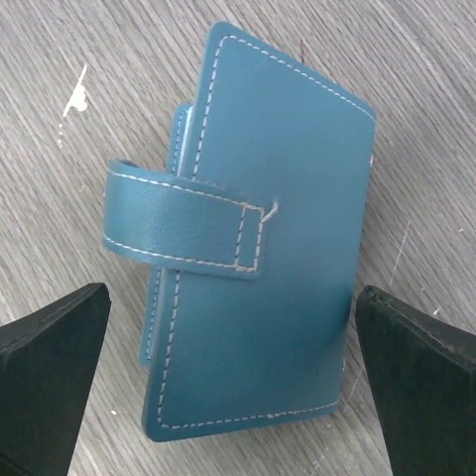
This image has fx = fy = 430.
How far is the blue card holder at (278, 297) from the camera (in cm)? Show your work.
Real span ≈ 10.4 cm
Opposite edges: (203, 436), (257, 39)
Span in pixels = √((257 - 203)² + (436 - 39)²) = 401 px
Depth = focal length × real span / span in pixels = 430 × 10.4 / 401 = 11.2 cm
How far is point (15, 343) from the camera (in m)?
0.092
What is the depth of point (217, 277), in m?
0.109
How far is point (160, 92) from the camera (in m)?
0.175
